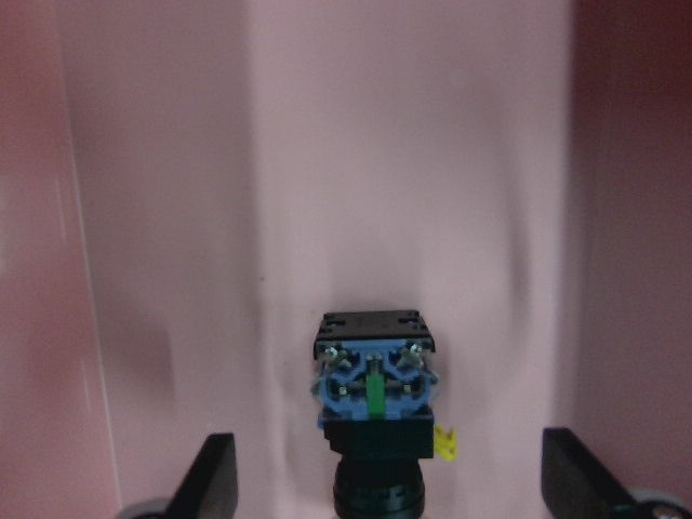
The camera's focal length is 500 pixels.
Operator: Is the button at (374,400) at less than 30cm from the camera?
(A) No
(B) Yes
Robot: (B)
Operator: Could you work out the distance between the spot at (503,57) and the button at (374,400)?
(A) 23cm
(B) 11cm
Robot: (B)
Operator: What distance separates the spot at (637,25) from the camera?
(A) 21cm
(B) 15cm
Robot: (B)
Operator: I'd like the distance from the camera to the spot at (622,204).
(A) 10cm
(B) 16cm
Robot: (B)
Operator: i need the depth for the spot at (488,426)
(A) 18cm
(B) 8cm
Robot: (A)
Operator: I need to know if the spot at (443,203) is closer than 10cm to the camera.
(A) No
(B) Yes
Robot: (A)
